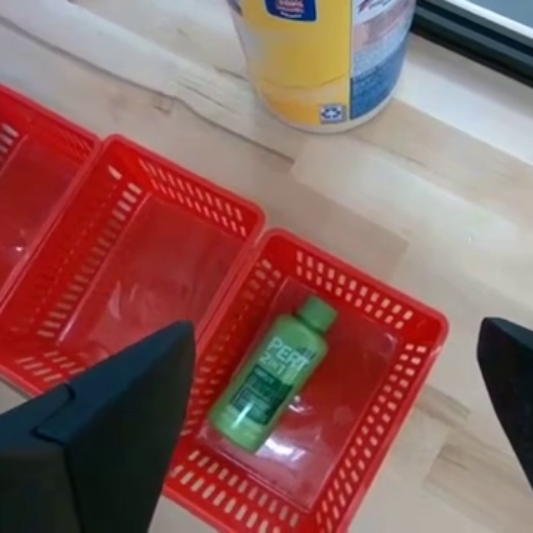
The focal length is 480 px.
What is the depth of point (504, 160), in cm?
32.9
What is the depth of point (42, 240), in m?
0.280
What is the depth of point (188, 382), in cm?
10.1
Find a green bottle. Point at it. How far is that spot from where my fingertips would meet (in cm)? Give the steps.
Where the fingertips would meet: pixel (349, 348), depth ≈ 10.9 cm
Green bottle: pixel (273, 375), depth ≈ 28.3 cm
Ahead = object depth - fingertip depth = 28.3 - 10.9 = 17.4 cm
Right of the fingertips ≈ -2.8 cm
Down from the fingertips ≈ 4.5 cm
Straight-line distance = sqrt(ahead^2 + right^2 + down^2) = sqrt(17.4^2 + (-2.8)^2 + 4.5^2) = 18.2 cm
